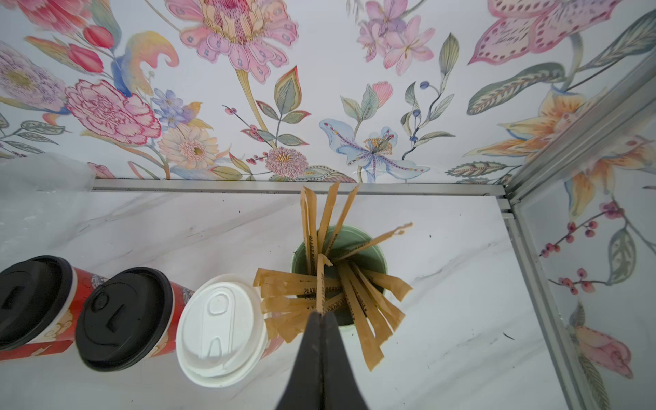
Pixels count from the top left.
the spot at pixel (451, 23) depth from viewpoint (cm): 25.6
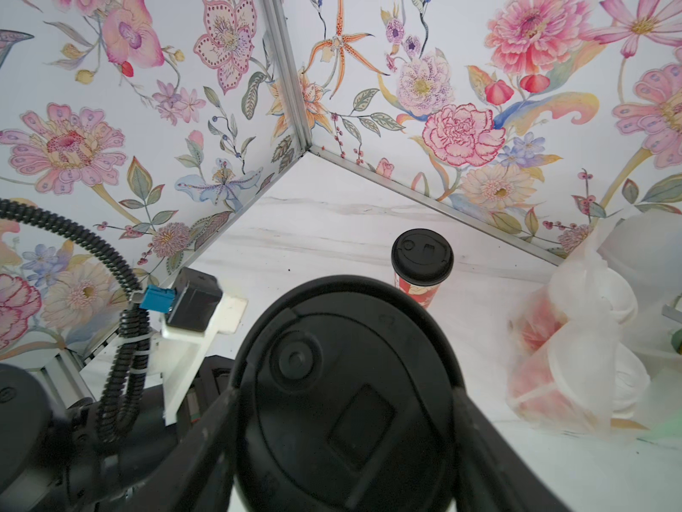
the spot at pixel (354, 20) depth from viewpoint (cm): 53.4
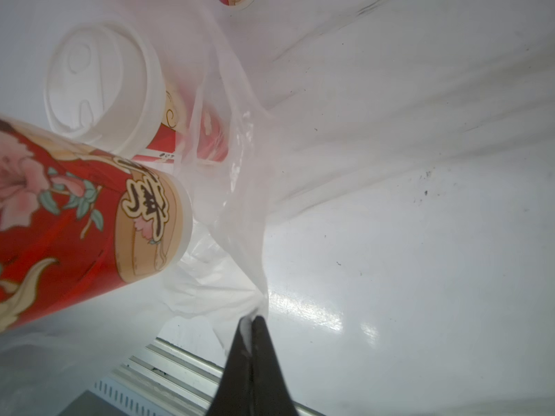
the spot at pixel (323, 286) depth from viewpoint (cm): 28.7
